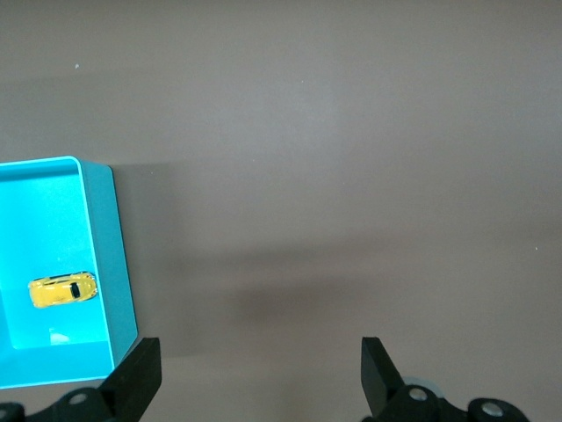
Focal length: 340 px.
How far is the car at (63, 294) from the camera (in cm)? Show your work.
Physical size ≈ 4.6 cm
Opposite edges: (60, 276), (66, 304)
Size in pixels = √((66 - 60)² + (304 - 276)²) = 29 px
Distance from the camera = focal length · physical size / size in pixels = 340 · 4.6 / 29 = 53.9 cm
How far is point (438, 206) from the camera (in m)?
0.557
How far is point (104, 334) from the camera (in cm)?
59.1
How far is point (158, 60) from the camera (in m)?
0.532
